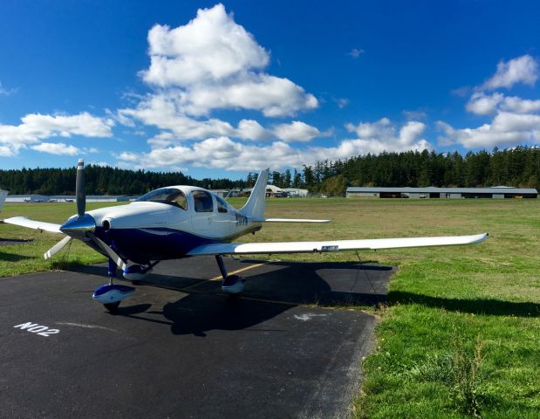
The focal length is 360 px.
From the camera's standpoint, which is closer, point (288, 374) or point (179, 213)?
point (288, 374)

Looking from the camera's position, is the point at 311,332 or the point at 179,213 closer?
the point at 311,332

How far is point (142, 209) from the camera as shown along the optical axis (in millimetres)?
7434

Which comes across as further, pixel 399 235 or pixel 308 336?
pixel 399 235

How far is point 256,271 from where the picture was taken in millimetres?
11242

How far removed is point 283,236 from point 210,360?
16002 mm

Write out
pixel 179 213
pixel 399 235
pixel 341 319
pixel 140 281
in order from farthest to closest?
pixel 399 235, pixel 140 281, pixel 179 213, pixel 341 319

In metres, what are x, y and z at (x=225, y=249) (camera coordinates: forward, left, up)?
(8.35, 1.03, -0.92)

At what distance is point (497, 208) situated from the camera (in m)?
49.6

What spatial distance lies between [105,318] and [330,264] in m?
7.43

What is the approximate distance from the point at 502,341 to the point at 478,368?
64.1 inches

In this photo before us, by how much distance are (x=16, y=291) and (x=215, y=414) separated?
7.39 meters

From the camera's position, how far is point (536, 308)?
269 inches

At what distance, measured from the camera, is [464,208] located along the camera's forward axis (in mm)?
49625

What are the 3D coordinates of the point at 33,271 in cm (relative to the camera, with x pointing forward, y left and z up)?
(1078, 705, -186)

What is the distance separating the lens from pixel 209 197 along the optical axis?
934cm

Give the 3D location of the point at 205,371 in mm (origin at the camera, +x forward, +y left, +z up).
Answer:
(4590, 819, -2054)

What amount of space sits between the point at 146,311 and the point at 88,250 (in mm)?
9551

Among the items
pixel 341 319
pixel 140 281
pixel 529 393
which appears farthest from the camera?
pixel 140 281

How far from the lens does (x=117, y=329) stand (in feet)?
20.2

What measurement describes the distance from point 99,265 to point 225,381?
9.04m

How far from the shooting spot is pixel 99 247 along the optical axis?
22.0 feet

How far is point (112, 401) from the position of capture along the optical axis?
388 centimetres
